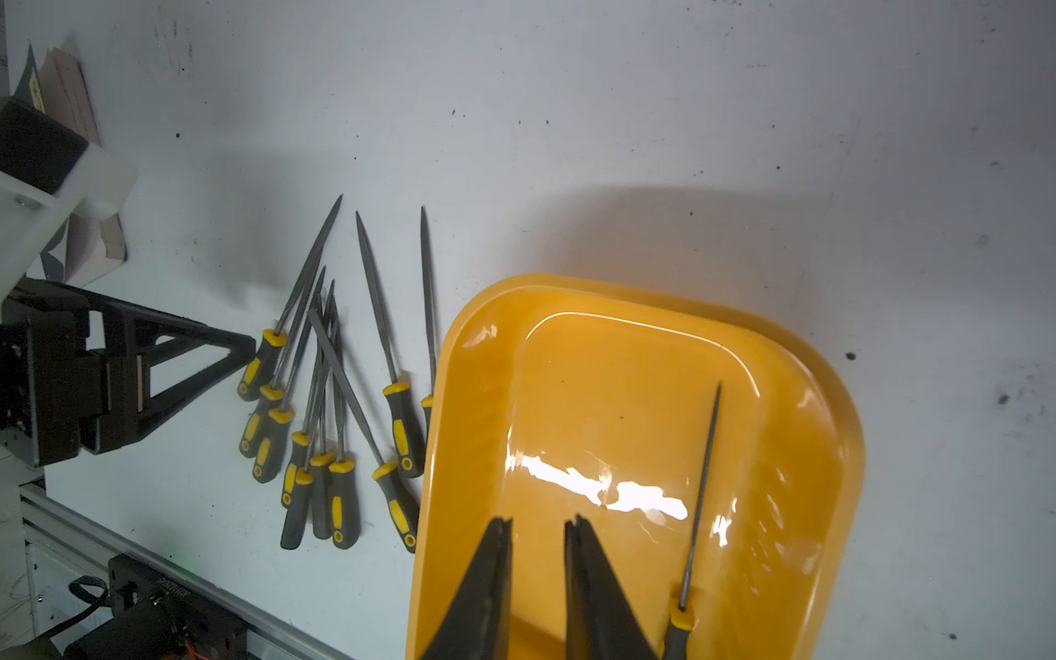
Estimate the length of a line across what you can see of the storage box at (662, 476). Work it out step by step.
Actual size ≈ 16.9 cm
Endpoints: (427, 464), (862, 487)
Size in pixels = √((862 - 427)² + (487 - 464)²) = 436 px
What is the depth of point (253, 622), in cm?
34.1
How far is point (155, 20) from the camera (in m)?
0.306
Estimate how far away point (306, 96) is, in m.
0.263
